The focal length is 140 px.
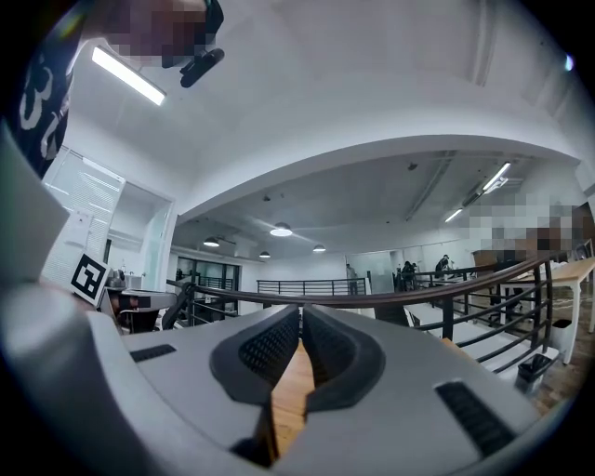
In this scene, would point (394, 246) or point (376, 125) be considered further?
point (394, 246)

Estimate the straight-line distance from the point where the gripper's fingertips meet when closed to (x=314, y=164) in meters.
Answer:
1.340

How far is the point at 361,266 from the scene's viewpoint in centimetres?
586.5

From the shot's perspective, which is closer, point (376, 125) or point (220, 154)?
point (376, 125)

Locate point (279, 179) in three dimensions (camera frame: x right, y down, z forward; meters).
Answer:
(-0.225, -0.607, 1.432)

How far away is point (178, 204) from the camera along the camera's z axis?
2.063 metres

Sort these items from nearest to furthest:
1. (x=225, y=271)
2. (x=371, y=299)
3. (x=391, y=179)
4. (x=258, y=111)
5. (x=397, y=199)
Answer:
1. (x=371, y=299)
2. (x=258, y=111)
3. (x=391, y=179)
4. (x=397, y=199)
5. (x=225, y=271)

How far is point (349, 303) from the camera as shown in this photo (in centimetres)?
78.3

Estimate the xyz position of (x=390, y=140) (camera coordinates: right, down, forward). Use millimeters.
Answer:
(729, -785, 906)

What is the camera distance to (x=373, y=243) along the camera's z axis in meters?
5.468

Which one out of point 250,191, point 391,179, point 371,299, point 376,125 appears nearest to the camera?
point 371,299

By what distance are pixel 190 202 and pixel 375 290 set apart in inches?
264.65

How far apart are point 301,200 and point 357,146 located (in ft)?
10.588

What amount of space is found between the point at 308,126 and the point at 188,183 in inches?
98.46

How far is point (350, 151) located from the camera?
1.060 metres

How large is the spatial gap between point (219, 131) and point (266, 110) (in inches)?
38.35

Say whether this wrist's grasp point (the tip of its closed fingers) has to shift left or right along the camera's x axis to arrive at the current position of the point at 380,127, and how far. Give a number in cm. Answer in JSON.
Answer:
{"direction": "right", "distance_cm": 70.6}

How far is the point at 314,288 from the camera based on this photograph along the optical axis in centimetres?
641.0

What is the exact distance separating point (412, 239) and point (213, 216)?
785.1cm

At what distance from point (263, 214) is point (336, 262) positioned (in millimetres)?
3717

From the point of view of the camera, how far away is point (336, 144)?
1.083m

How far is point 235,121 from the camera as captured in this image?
1.915 meters

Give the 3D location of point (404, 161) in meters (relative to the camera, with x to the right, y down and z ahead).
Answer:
(2.390, -1.736, 2.574)

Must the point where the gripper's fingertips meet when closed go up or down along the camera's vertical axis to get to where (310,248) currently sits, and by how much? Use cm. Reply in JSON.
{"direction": "down", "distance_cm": 49.6}

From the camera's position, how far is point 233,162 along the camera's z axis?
1717 mm

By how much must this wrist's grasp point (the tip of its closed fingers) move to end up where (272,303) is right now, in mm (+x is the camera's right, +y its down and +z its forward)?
(-204, 455, 901)

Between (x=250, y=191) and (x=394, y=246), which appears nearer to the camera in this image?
(x=250, y=191)
